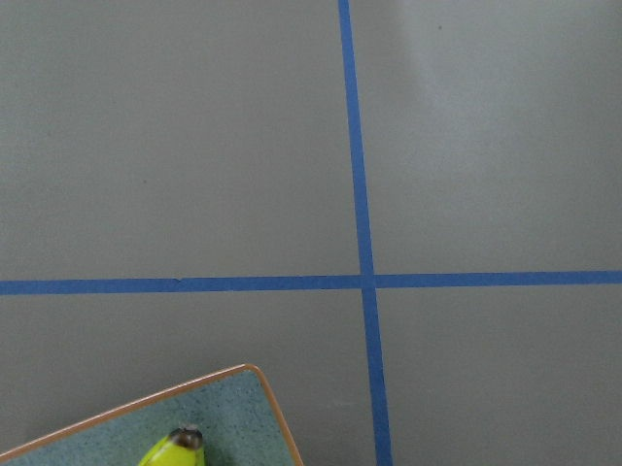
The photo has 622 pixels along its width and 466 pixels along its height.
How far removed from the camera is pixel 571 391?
304 millimetres

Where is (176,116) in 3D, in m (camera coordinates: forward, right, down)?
(0.369, -0.110, -0.097)

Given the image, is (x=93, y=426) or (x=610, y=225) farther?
(x=610, y=225)

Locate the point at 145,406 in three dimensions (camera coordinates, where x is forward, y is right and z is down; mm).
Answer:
(230, -85, 88)

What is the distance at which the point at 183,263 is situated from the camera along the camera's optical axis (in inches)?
12.68

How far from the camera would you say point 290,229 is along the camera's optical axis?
33.7 cm

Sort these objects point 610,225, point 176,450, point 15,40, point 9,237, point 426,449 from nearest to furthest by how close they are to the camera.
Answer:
point 176,450, point 426,449, point 9,237, point 610,225, point 15,40

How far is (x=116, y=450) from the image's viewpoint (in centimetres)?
22.8

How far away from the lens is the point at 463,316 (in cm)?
31.9

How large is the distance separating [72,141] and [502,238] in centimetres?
34.3

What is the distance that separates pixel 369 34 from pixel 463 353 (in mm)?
292

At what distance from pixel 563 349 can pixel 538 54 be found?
0.271 meters

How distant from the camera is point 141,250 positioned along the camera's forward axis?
32.4cm

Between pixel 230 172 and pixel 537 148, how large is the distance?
0.837 feet

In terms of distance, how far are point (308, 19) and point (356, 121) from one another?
0.394ft

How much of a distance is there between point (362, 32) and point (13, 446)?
41.6 cm

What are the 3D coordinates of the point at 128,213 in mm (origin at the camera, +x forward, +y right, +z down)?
(334, -135, -16)

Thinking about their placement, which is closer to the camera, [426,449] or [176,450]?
[176,450]

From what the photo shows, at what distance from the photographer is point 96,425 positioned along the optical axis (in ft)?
0.740

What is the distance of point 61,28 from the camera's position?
1.308ft

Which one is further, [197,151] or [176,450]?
[197,151]

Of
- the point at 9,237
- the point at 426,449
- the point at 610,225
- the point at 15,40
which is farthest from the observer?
the point at 15,40

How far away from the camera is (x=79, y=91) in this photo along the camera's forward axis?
374 mm
